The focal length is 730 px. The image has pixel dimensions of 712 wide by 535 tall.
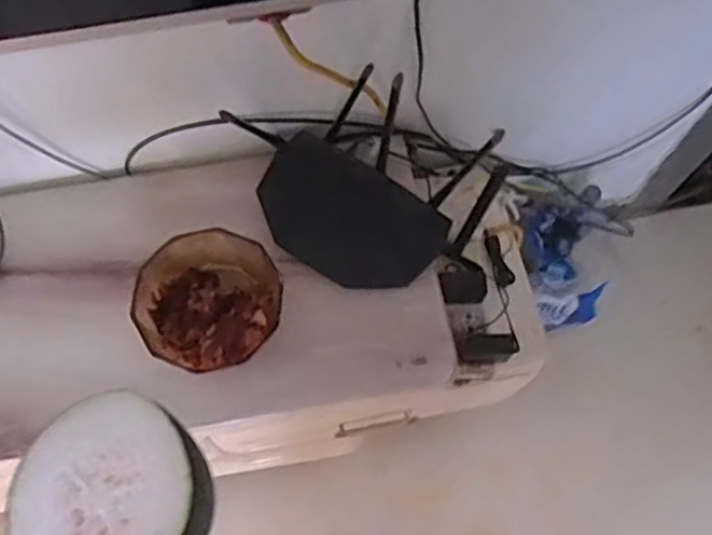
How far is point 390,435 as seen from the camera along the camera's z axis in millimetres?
1304

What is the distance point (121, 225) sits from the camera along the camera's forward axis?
900 millimetres

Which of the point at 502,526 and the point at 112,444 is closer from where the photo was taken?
the point at 112,444

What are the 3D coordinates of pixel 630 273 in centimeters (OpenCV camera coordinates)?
(52.2, 1.1, 141.4)

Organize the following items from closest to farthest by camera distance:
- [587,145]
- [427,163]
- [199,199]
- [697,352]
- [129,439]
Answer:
1. [129,439]
2. [199,199]
3. [427,163]
4. [587,145]
5. [697,352]

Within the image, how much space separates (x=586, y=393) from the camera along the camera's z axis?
4.616 ft

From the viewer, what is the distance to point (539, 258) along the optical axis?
115.0 cm

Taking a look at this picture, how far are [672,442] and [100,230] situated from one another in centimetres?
110.3

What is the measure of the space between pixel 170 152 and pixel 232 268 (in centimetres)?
18.4

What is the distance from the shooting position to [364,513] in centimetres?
125.2

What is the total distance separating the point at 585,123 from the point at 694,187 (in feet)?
1.25

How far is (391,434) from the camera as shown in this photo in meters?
1.31

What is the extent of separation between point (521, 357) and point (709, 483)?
25.88 inches

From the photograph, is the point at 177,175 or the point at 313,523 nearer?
the point at 177,175

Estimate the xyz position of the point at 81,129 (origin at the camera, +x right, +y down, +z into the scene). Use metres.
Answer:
(-0.325, -0.163, 0.845)

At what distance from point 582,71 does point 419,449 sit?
693 mm

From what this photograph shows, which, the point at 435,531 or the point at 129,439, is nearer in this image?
the point at 129,439

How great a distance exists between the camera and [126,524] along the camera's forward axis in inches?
20.13

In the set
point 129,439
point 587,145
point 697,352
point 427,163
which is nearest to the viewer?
point 129,439

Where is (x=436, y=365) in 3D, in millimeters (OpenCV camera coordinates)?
(92, 111, 836)

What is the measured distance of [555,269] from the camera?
3.781 ft

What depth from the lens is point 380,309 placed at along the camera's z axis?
0.84m

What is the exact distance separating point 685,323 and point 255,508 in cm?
87.2
